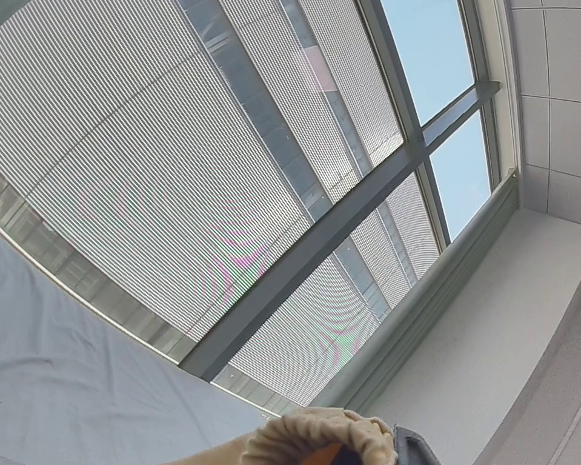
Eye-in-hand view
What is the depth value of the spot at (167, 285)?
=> 1.25 metres.
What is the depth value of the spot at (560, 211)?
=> 1.99 metres.
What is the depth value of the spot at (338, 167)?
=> 1.55 metres.
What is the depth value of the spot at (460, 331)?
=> 1.89 metres.
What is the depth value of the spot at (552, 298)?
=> 1.66 metres.
